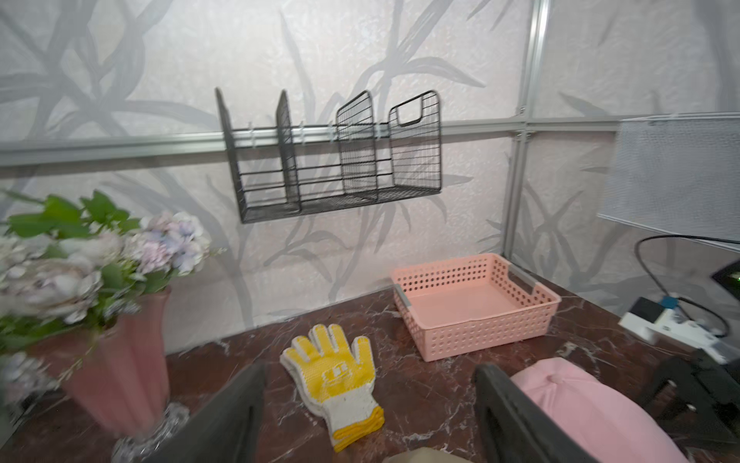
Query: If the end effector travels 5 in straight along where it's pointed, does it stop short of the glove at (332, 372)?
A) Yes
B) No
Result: A
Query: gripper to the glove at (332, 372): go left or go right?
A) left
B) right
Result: A
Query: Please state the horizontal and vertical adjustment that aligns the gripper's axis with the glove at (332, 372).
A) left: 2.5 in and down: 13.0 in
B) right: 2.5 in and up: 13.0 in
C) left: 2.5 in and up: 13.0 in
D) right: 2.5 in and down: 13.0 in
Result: A
